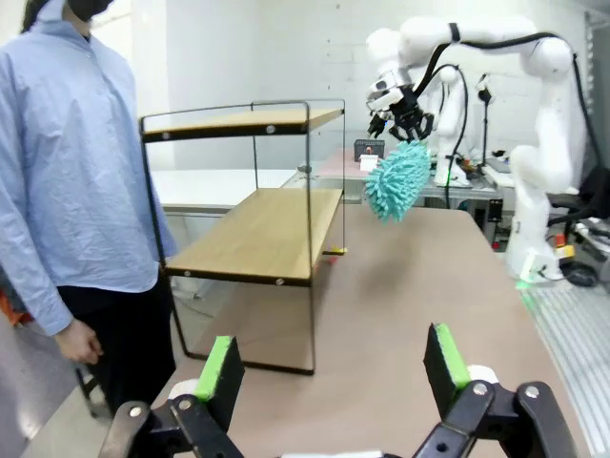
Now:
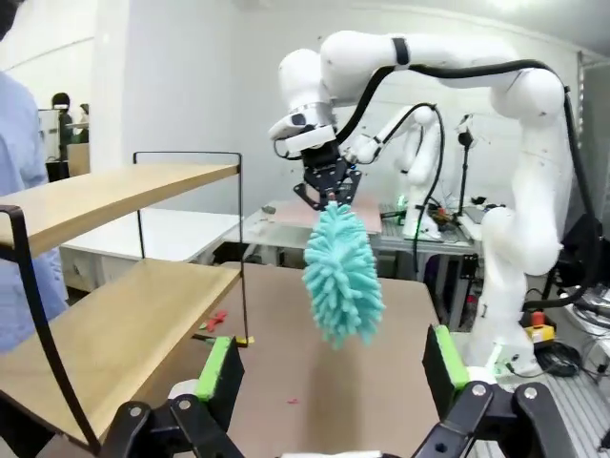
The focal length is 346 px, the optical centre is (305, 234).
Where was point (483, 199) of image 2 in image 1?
[502, 152]
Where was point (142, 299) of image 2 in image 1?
[280, 208]
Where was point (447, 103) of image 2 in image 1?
[467, 64]
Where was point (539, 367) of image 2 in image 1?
[565, 277]
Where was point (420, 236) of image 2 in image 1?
[451, 183]
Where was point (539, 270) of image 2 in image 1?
[559, 190]
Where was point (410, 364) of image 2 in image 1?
[470, 260]
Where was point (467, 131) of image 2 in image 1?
[486, 88]
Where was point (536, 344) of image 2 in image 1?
[560, 260]
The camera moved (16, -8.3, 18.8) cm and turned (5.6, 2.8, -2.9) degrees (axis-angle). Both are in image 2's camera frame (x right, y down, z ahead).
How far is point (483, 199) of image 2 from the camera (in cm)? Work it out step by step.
Same point in image 1: (502, 152)
Lens distortion: too large to triangulate
Depth by eye ≈ 256.4 cm
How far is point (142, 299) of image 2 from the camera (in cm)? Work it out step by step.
Same point in image 1: (280, 208)
Lens distortion: too large to triangulate
Depth by eye ≈ 46.2 cm
